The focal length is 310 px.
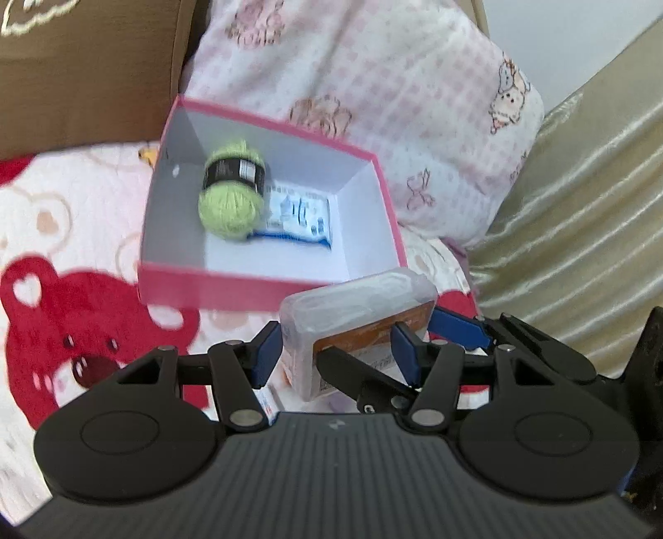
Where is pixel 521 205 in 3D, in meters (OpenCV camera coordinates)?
(0.559, -0.149, 0.793)

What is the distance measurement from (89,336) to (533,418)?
33.5 cm

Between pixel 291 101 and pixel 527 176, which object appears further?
pixel 527 176

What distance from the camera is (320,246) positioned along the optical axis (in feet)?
1.433

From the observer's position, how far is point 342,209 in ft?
1.578

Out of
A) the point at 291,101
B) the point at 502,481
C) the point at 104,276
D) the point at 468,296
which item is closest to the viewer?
the point at 502,481

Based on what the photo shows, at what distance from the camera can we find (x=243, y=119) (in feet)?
1.074

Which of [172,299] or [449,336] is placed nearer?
[449,336]

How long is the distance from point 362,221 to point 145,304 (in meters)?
0.302

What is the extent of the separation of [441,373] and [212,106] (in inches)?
13.37

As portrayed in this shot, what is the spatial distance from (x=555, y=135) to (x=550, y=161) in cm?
8.2

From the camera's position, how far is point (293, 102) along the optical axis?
36.7 cm

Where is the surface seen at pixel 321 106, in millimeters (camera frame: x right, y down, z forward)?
(-17, -202, 388)

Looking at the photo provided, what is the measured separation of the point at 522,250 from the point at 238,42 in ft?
2.949

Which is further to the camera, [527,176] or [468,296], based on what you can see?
[527,176]

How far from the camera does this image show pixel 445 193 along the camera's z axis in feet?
1.696

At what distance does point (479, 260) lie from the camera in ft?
3.070

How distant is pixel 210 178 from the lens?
1.062 ft

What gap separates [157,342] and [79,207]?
182mm

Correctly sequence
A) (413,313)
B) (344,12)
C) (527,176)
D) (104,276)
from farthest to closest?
1. (527,176)
2. (344,12)
3. (104,276)
4. (413,313)

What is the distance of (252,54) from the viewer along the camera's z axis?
30.9 cm

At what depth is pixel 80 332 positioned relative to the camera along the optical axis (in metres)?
0.220

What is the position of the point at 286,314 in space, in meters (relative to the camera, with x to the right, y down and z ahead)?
(-0.023, 0.028, 0.146)
